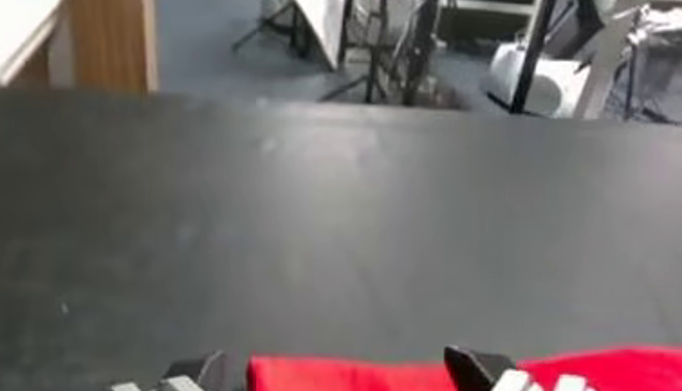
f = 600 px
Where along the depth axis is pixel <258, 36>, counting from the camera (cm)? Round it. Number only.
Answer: 360
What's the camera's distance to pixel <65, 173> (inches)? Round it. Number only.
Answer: 16
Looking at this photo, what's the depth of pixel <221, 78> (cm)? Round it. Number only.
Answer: 292
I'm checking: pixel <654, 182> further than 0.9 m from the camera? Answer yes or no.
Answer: No
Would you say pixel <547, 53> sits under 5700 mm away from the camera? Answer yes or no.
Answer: Yes
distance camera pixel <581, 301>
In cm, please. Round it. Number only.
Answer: 36
